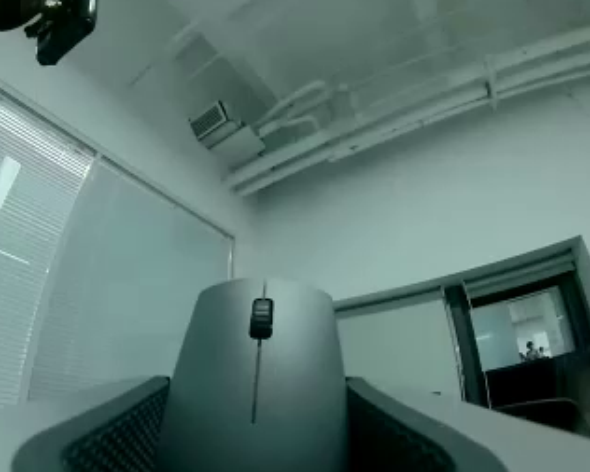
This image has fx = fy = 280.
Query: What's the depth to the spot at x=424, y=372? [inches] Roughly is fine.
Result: 58 in
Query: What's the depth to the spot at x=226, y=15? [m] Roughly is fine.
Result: 1.79 m
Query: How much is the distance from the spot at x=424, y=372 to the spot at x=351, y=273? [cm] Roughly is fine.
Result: 74 cm
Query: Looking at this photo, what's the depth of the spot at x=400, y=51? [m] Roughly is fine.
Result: 1.97 m
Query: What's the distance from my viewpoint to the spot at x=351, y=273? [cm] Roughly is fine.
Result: 182 cm
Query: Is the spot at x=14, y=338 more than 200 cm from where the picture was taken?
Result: no
